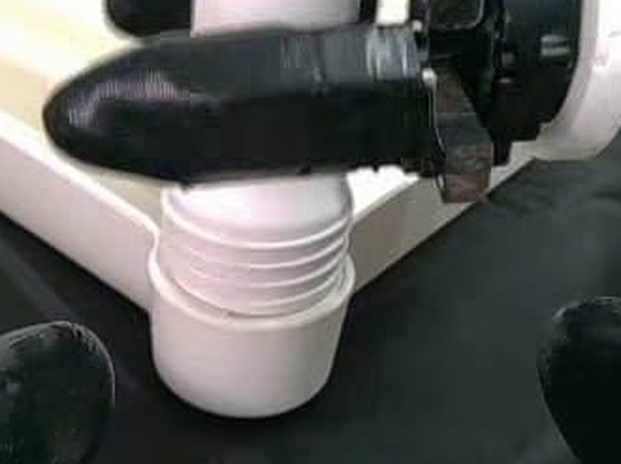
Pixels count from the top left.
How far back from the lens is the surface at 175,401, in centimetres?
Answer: 19.4 centimetres
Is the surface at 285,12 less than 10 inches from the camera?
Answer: Yes
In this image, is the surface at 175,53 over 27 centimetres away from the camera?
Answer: No
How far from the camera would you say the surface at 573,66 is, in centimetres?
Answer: 14.3 centimetres
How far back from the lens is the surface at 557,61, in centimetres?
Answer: 14.2 centimetres
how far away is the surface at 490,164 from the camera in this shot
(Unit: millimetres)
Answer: 126 millimetres
